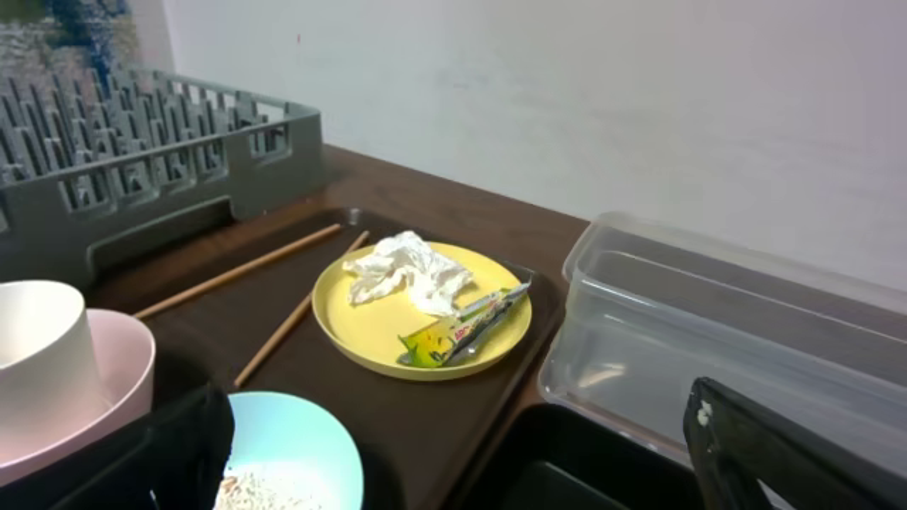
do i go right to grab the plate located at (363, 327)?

no

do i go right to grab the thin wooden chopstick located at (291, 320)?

no

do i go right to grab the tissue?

no

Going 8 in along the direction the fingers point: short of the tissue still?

yes

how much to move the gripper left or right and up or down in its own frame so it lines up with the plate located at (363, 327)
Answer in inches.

3 in left, then 6 in down

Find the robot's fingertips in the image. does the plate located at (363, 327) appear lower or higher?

higher

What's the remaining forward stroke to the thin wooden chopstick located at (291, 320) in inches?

10 in

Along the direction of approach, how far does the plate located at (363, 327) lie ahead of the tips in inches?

10 in

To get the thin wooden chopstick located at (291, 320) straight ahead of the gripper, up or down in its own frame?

down

